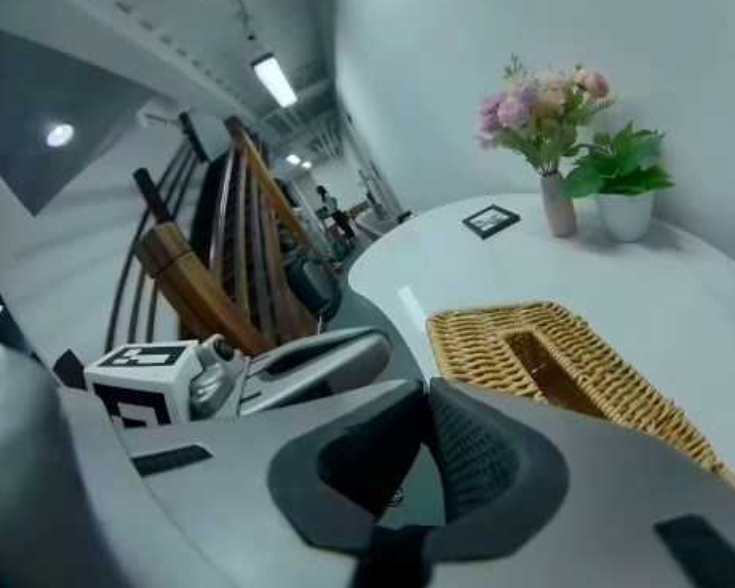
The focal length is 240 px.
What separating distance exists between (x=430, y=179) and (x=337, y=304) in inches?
68.67

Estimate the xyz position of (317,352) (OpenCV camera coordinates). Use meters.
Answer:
(-0.041, 0.047, 0.200)

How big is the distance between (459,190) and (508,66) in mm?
841

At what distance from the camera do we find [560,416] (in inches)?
2.47

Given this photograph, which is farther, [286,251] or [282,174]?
[282,174]

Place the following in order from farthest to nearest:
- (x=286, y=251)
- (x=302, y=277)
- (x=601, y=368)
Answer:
1. (x=286, y=251)
2. (x=302, y=277)
3. (x=601, y=368)

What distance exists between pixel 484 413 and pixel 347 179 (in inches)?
191.72

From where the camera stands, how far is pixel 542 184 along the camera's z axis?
0.34 meters

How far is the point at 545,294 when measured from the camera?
31.1 cm

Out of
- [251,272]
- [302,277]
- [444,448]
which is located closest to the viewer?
[444,448]

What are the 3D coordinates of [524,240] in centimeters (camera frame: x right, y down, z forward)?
(33.7, -11.2, 43.9)

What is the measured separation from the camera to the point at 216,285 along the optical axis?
1.11m

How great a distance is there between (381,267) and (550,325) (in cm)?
63.0

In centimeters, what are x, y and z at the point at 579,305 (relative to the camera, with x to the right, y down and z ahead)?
(29.1, 2.5, 25.8)

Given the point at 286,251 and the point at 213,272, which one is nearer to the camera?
the point at 213,272

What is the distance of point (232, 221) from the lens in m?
1.78

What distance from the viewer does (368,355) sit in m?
0.16

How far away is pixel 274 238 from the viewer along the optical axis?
104.47 inches

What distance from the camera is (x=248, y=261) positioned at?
73.31 inches

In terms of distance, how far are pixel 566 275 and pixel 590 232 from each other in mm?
136

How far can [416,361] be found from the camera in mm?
409

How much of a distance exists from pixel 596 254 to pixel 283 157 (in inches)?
193.52

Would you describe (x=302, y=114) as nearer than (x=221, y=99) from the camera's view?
No
